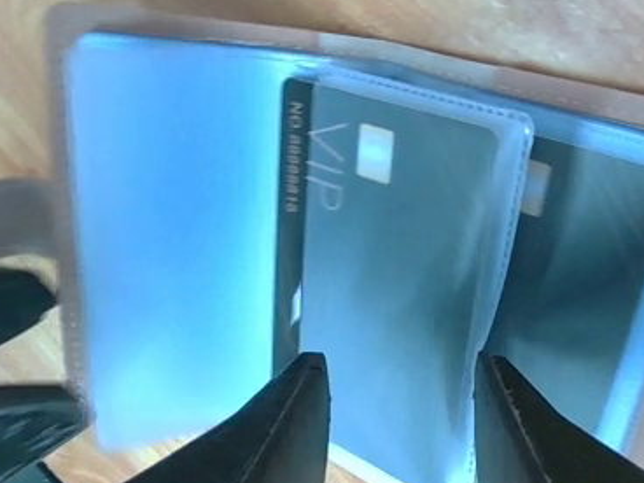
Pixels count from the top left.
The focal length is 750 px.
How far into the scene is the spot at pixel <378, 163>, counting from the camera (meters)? 0.154 meters.
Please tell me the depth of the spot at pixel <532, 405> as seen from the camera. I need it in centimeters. 10.7 centimeters.
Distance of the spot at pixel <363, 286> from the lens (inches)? 6.5 inches.
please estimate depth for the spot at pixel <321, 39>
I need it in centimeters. 17.3 centimeters.
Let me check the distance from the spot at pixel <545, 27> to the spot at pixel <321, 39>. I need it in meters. 0.053 meters.
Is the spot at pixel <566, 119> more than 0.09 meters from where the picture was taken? Yes.
